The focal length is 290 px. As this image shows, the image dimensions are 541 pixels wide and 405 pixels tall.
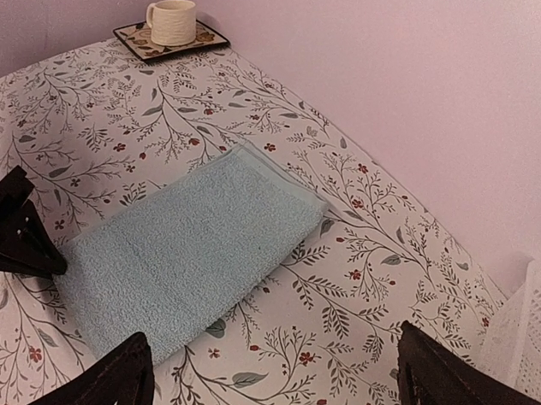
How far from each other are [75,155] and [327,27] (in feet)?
1.380

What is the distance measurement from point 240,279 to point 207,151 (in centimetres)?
18.6

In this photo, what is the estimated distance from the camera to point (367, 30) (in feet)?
1.161

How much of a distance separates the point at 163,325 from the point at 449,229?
0.410m

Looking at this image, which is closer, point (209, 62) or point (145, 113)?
point (145, 113)

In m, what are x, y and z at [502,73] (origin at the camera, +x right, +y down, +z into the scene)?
(0.272, -0.150, 0.243)

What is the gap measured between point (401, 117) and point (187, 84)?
0.362 m

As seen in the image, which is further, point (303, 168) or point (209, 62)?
point (209, 62)

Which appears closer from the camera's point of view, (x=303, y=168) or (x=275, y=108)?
(x=303, y=168)

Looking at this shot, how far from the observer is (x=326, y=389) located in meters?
0.235

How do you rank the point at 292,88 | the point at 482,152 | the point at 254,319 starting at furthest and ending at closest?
1. the point at 292,88
2. the point at 482,152
3. the point at 254,319

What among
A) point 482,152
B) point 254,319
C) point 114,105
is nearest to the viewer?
point 254,319

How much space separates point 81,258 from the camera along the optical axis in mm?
247

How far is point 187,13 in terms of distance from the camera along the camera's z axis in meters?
0.491

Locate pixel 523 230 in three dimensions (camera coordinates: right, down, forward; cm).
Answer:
(34.4, 3.9, 29.2)

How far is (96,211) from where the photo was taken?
0.965 ft

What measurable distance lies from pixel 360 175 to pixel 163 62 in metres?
0.430

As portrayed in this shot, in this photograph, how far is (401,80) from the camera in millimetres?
356

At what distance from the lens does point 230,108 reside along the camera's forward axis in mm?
451

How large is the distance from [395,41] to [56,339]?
0.528m

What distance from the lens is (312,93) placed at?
49.1 centimetres

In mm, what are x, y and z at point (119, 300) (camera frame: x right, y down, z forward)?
(-141, 91, 237)

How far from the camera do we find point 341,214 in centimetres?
36.8
